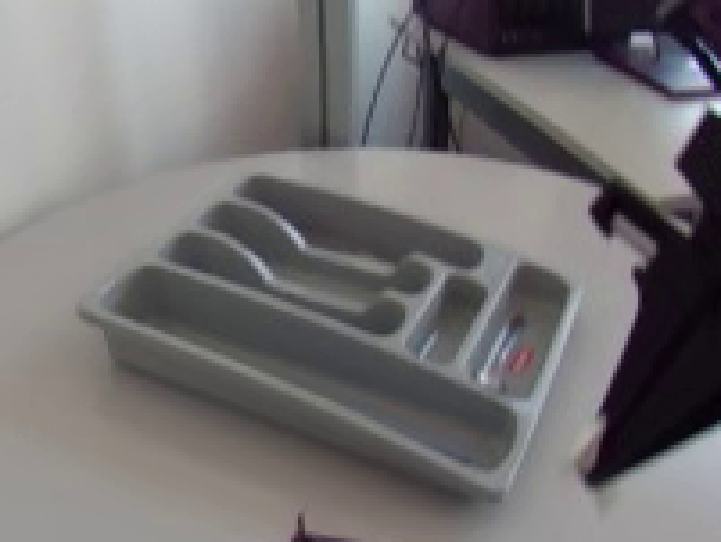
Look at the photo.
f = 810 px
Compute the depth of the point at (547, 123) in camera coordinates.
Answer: 1176 mm from the camera.
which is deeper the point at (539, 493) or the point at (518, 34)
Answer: The point at (518, 34) lies farther out.
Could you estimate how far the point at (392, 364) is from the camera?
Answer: The depth is 618 mm.
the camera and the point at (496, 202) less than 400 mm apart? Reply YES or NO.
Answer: NO.
